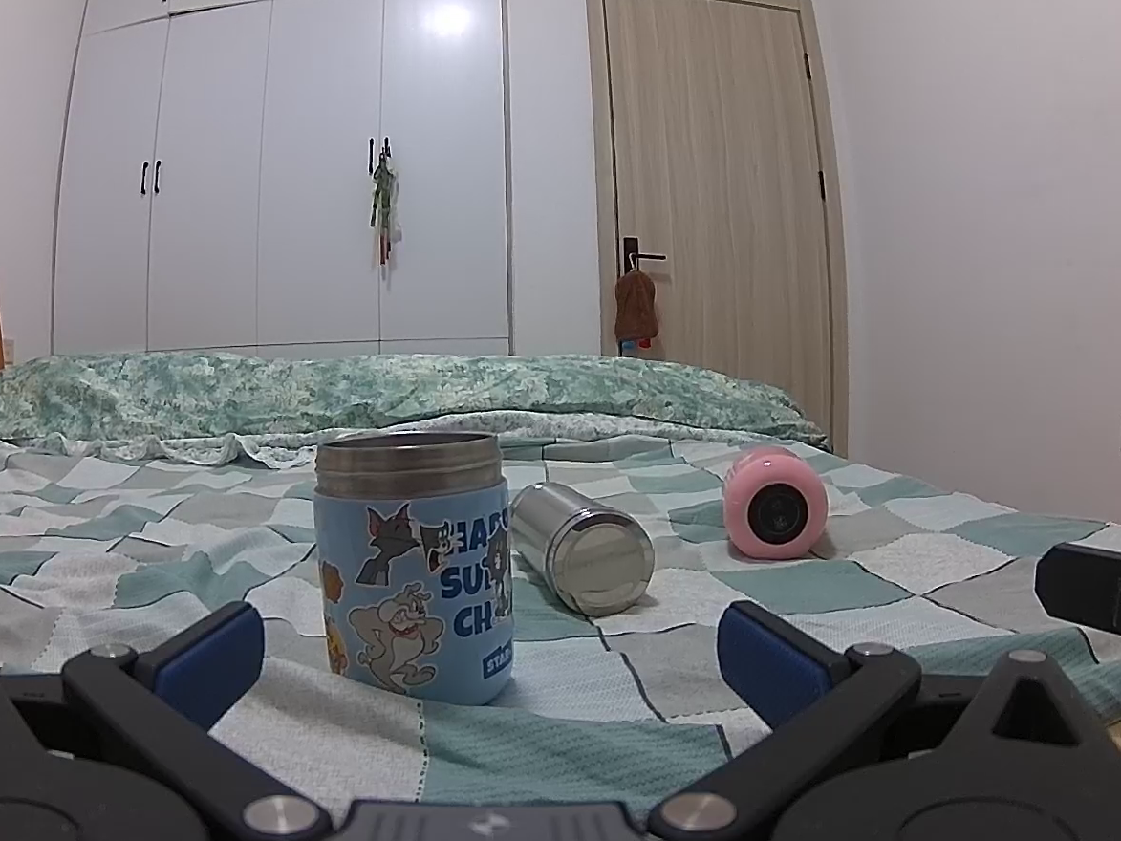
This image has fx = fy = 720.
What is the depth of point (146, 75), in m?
2.276
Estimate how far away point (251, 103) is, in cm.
229.3
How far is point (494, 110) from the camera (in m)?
2.310
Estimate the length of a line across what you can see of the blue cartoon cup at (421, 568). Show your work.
True size ~ 7.7 cm
Opposite edges: (319, 572), (509, 566)
Apparent size = sqrt((509 - 319)**2 + (572 - 566)**2) = 190 px
